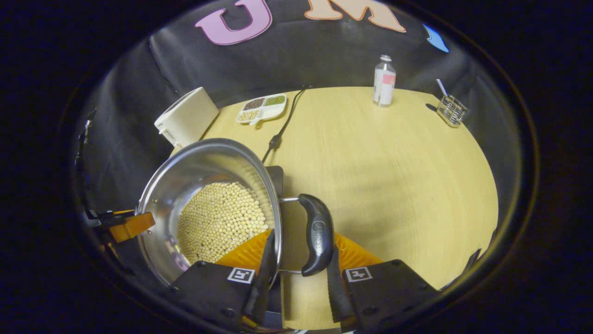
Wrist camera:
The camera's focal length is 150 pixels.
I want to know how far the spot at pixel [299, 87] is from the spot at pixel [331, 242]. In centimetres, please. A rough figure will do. 57 cm.
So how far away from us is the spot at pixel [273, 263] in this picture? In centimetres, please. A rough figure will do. 9 cm.
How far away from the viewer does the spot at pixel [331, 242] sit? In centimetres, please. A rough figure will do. 10 cm.
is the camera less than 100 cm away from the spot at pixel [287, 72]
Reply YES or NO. YES.
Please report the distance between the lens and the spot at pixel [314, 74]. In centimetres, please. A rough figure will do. 43 cm.
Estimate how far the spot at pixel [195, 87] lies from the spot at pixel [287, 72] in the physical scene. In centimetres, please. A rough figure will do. 41 cm.
